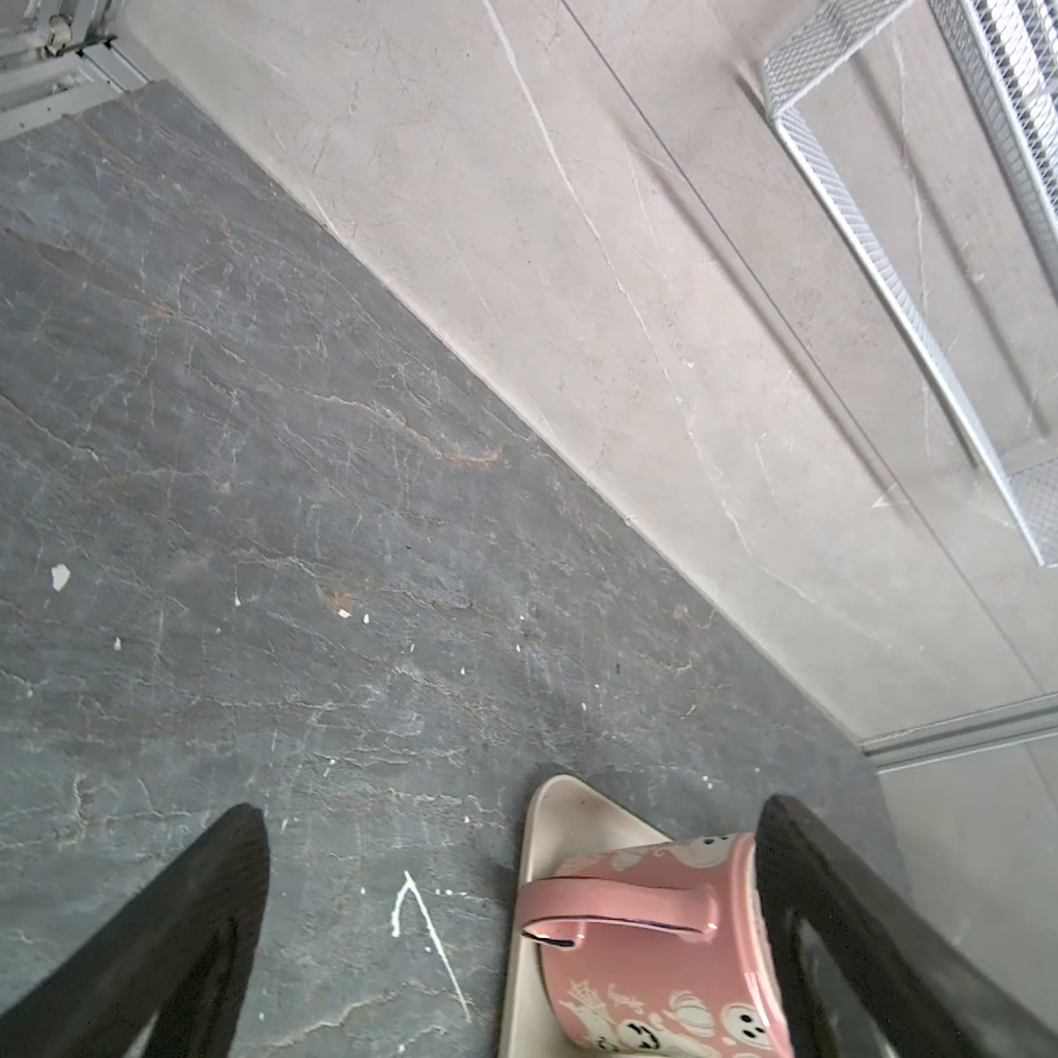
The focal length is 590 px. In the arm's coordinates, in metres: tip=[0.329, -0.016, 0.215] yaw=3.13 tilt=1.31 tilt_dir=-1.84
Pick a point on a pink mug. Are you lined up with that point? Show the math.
Pink mug: at (658, 951)
Going straight down, the gripper lands at: (110, 969)
Gap right in the image ≈ 0.208 m
Gap up in the image ≈ 0.015 m
Image right, in the arm's axes = (cos(yaw), sin(yaw)) = (cos(3.13), sin(3.13)) = (-1.000, 0.012)
Image up, in the arm's axes = (-sin(yaw), cos(yaw)) = (-0.012, -1.000)
Move = gap right × image right + gap up × image up = 0.208 × (-1.000, 0.012) + 0.015 × (-0.012, -1.000) = (-0.208, -0.013) m
New position = tip + move = (0.329, -0.016) + (-0.208, -0.013) = (0.121, -0.029) m
Length of the move = √((-0.208)² + (-0.013)²) = 0.208 m
Lined up (within 0.02 m)? 0.208 ≥ 0.02, so no
